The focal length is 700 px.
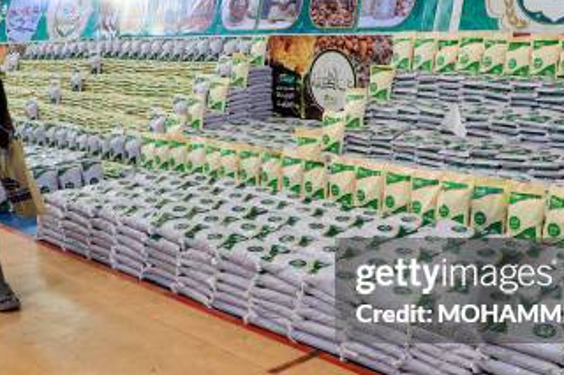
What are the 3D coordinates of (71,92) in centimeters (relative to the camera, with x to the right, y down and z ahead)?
(-193, -87, 630)

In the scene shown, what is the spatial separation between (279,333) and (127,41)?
4.65 metres

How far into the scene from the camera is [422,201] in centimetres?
320

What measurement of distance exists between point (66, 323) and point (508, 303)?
1780 mm

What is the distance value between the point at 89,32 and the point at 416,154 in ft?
17.4

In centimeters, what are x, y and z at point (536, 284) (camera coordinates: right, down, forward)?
(84, 32, 241)

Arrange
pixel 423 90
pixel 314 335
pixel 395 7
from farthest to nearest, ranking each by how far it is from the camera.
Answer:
1. pixel 395 7
2. pixel 423 90
3. pixel 314 335

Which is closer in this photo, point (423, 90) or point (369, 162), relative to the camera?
point (369, 162)

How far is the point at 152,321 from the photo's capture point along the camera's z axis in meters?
2.99

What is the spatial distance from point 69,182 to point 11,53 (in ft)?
13.0

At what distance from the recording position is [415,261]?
2594mm

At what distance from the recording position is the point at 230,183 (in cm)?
391

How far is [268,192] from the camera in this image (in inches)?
146

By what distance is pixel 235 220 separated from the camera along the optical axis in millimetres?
3284

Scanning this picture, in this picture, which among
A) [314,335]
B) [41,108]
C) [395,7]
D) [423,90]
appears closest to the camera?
[314,335]

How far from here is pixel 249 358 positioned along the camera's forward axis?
2.65 m

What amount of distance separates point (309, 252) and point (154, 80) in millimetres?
3343

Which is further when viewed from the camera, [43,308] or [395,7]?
[395,7]

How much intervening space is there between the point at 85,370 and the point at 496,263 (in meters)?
1.52

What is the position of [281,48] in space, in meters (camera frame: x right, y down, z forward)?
(-0.01, -1.08, 5.43)

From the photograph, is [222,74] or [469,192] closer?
[469,192]

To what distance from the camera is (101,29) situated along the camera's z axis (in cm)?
760

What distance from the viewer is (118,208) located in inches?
143
